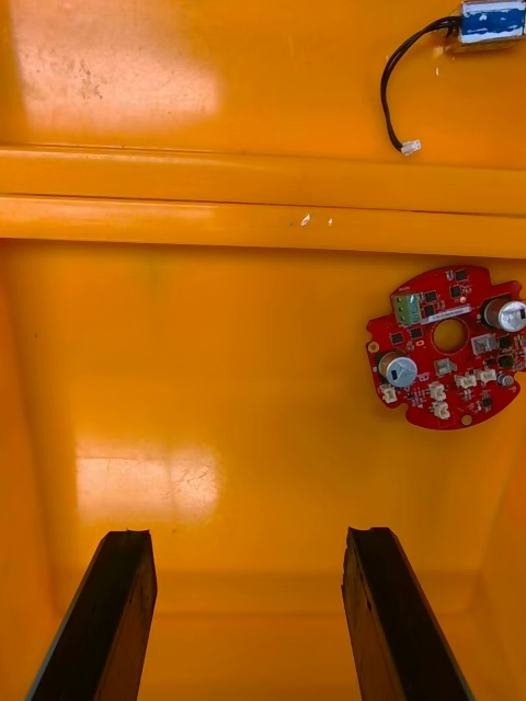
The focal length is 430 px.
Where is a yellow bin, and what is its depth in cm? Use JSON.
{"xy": [218, 383], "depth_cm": 24.7}
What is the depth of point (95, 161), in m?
0.150
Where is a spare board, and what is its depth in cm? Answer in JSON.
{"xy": [449, 346], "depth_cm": 24.0}
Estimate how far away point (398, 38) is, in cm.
19.3
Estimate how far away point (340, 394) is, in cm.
25.1
